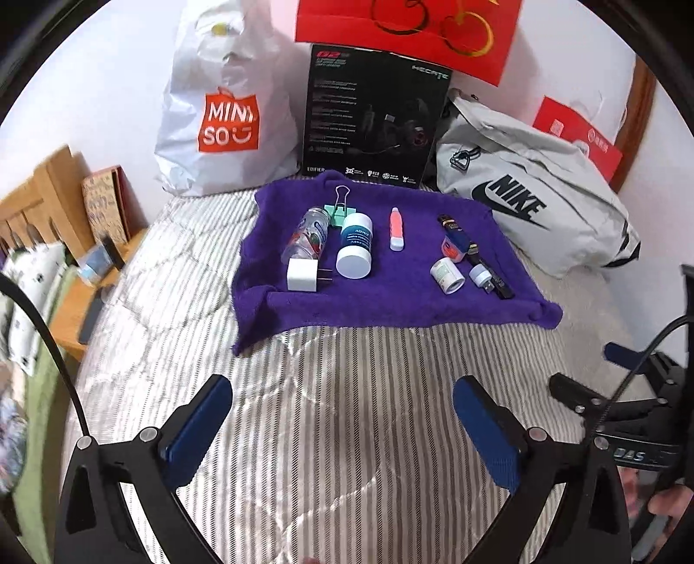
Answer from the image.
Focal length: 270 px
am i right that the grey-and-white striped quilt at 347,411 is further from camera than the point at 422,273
no
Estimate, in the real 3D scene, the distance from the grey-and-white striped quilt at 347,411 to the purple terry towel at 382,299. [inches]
approx 4 inches
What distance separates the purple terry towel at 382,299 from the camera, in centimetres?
Maybe 23 centimetres.
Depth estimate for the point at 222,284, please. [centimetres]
Looks like 27 centimetres.
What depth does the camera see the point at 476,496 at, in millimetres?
Close to 162 millimetres.
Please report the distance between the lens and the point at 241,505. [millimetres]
Depth: 148 millimetres.
